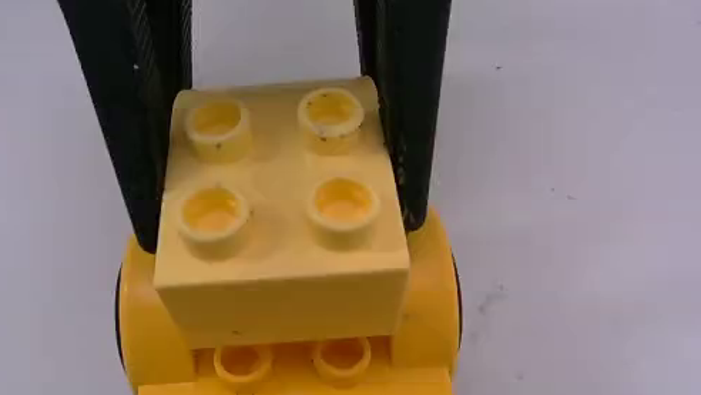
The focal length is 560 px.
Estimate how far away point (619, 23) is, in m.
0.200
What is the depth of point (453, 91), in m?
0.176
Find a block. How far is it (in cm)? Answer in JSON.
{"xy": [282, 248], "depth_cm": 7.3}
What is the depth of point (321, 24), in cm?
20.3
